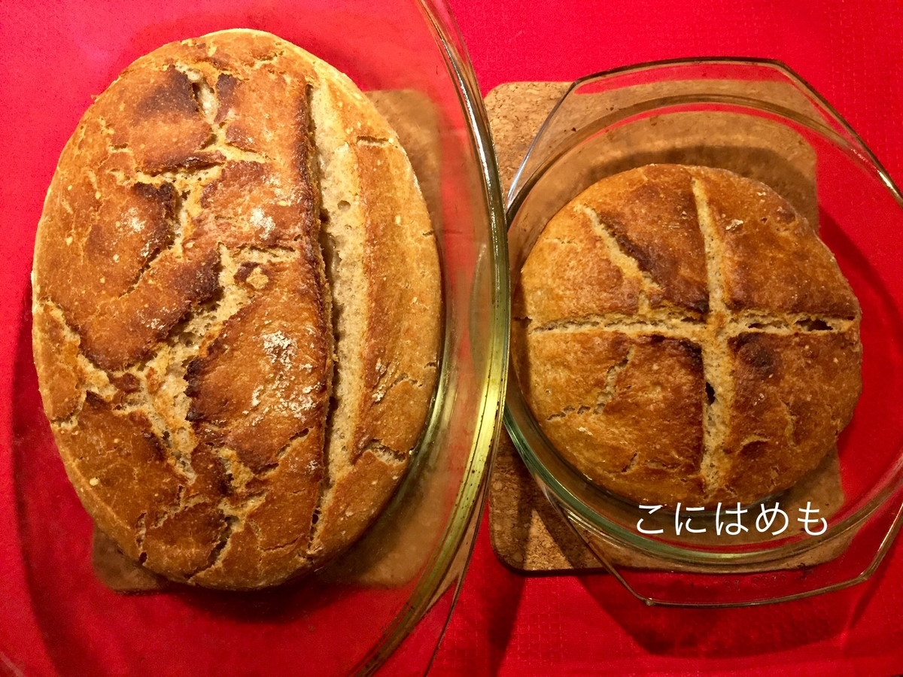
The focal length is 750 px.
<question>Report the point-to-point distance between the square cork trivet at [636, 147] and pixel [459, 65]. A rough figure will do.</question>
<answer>11 cm</answer>
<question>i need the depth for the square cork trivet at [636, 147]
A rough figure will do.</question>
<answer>Maybe 38 cm.</answer>
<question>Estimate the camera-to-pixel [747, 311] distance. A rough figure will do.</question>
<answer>Roughly 33 cm.</answer>
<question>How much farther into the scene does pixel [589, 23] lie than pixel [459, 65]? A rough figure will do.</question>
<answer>Looks like 9 cm.</answer>
